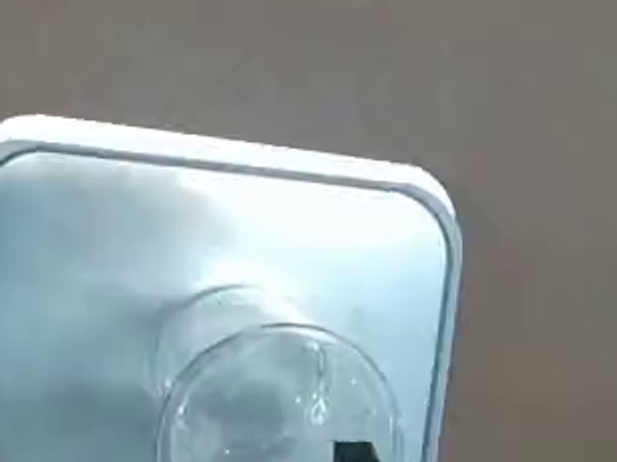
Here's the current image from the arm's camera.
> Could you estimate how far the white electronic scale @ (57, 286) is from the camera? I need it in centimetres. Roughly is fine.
The depth is 20 cm.
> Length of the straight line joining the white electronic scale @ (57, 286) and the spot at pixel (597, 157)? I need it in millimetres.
181 mm
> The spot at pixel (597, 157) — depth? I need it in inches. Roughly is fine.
Roughly 11 in.
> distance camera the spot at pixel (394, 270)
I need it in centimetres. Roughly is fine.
23 cm from the camera.
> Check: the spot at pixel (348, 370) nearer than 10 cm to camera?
no
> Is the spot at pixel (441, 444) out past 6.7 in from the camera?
yes
